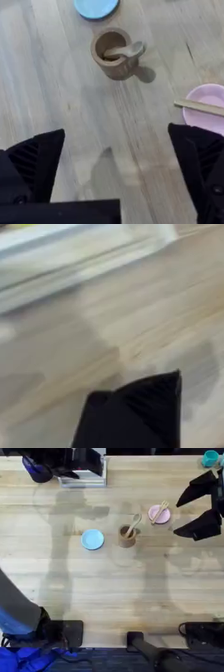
- greater camera distance (the spot at pixel [142, 254], the spot at pixel [24, 229]): spot at pixel [142, 254]
- the spot at pixel [109, 276] observed depth (centimeters): 31.4
- the white tray at [46, 253] depth estimate (centimeters): 29.1
- measured depth of the spot at pixel [200, 371] (centimeters): 33.7
- camera range to the spot at pixel [78, 262] (centimeters): 29.8
- spatial distance the white tray at [46, 253] to the spot at pixel [142, 254] (centimeters): 8.0
